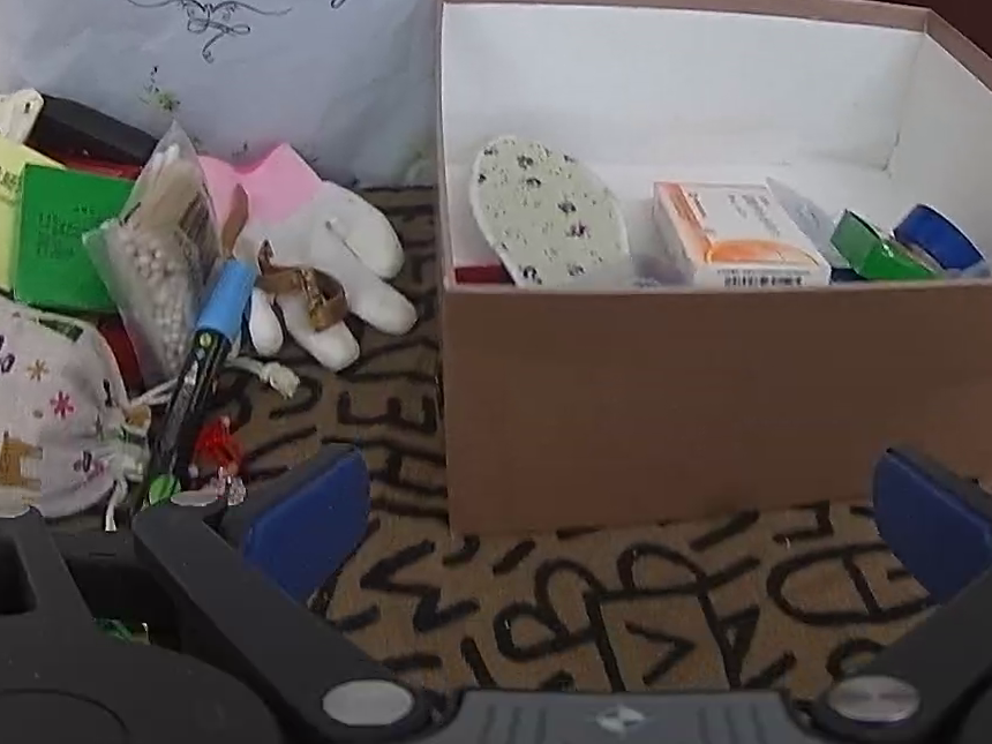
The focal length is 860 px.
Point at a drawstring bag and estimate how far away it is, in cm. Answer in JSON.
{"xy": [9, 399], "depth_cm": 23.9}
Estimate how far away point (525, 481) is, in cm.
28.1
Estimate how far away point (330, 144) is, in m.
0.471
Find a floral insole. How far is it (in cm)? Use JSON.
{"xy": [548, 215], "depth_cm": 42.4}
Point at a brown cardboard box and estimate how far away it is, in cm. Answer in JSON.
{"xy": [782, 376], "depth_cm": 26.9}
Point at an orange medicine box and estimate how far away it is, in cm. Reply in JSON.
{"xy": [736, 235], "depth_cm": 40.4}
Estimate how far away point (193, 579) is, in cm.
7.5
